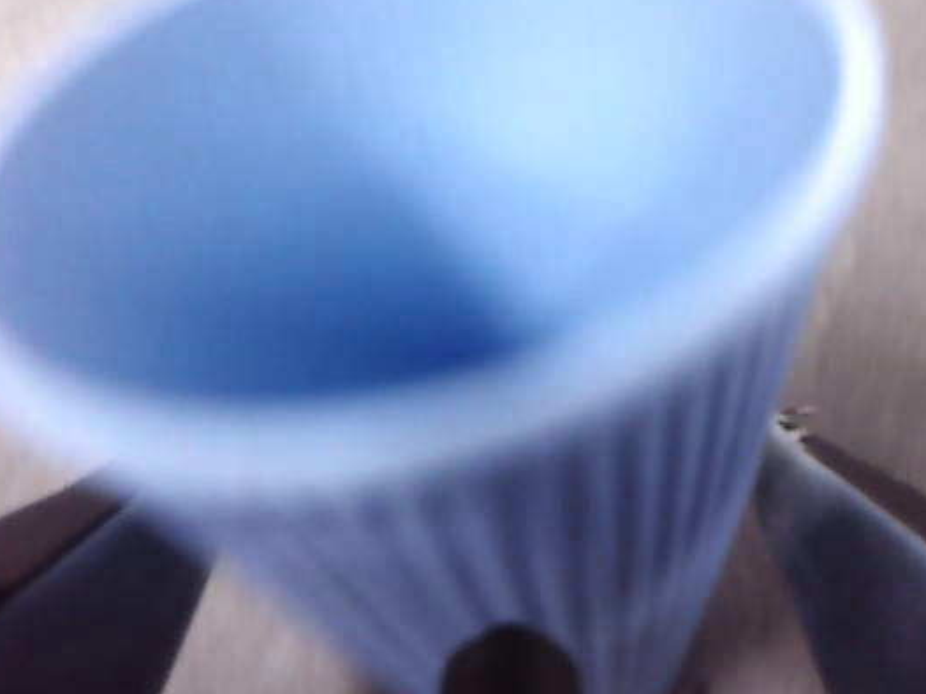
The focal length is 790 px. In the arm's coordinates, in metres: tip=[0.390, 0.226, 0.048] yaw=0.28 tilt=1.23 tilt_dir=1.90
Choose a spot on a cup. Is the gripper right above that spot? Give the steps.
Cup: pixel (451, 256)
Where the gripper would land: (518, 538)
Offset right in the image ~ -0.006 m
Offset up in the image ~ 0.019 m
Image right, in the arm's axes = (cos(yaw), sin(yaw)) = (cos(0.28), sin(0.28)) = (0.961, 0.276)
Image up, in the arm's axes = (-sin(yaw), cos(yaw)) = (-0.276, 0.961)
Move = offset right * image right + offset up * image up = -0.006 * (0.961, 0.276) + 0.019 * (-0.276, 0.961) = (-0.011, 0.017) m
Target = tip + move = (0.390, 0.226) + (-0.011, 0.017) = (0.379, 0.243) m
Distance to move = sqrt((-0.011)**2 + 0.017**2) = 0.02025 m
Lined up (within 0.02 m)? 0.02025 >= 0.02, so no
